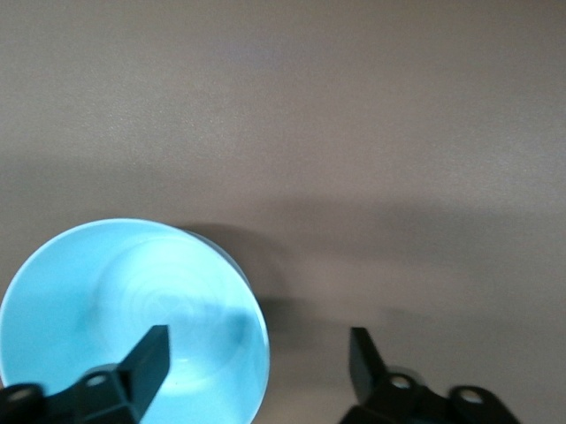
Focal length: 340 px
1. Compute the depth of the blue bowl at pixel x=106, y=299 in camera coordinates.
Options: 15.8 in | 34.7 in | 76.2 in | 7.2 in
7.2 in
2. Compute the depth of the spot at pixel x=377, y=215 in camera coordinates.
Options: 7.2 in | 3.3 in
7.2 in
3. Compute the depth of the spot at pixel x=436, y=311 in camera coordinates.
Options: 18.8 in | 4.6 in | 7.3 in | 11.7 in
7.3 in
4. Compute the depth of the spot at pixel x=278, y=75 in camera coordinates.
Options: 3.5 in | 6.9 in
6.9 in
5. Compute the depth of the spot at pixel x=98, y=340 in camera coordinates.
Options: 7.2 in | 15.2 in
7.2 in
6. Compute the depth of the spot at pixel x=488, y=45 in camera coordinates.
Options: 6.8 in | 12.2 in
6.8 in
